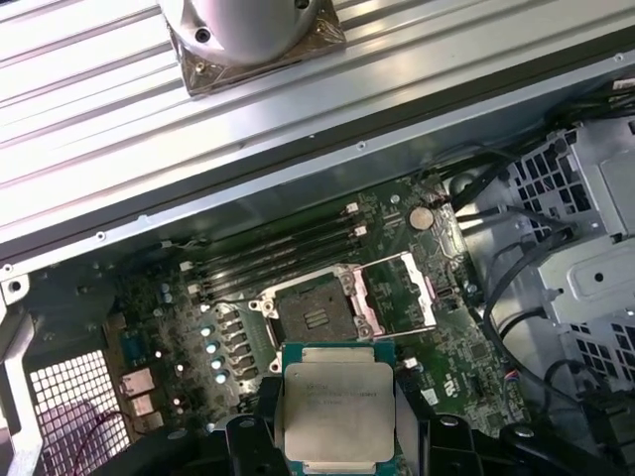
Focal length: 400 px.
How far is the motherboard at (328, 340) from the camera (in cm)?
32.6
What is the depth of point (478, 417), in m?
0.328
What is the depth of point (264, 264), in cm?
34.0
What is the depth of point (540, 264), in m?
0.258
